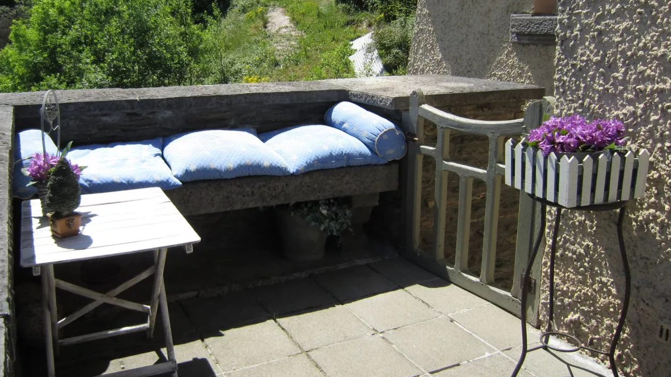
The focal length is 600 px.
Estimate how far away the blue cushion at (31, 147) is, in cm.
325.6
